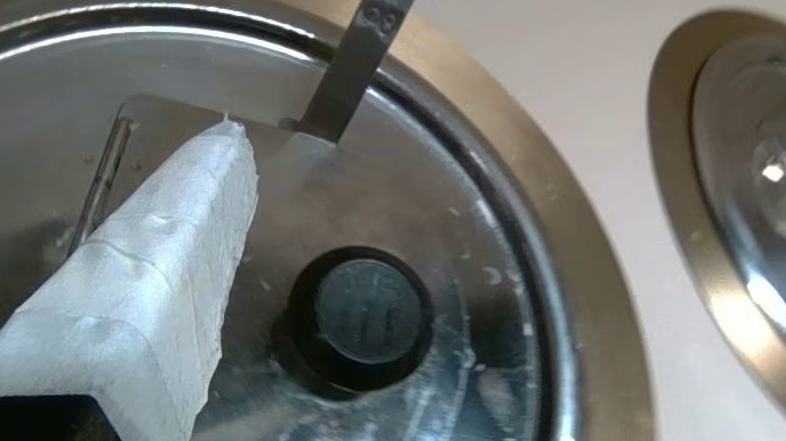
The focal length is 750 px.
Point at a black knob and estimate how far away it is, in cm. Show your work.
Position in the image: (358, 312)
Endpoints: (287, 319), (431, 319)
Apparent span = 431 - 287 = 144 px
Real span ~ 4.4 cm
Depth = focal length * real span / apparent span = 750 * 4.4 / 144 = 22.9 cm
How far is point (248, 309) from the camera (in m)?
0.224
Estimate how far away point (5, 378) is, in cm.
7.5
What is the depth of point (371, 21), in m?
0.232
